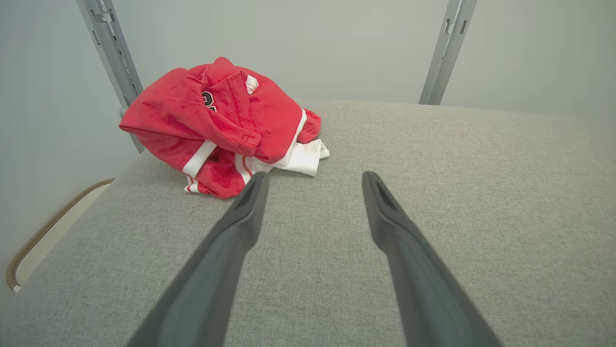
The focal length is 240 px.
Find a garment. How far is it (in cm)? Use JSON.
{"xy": [214, 119], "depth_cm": 24.6}
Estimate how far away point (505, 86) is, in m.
0.734
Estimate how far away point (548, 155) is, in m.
0.332
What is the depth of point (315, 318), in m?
0.186
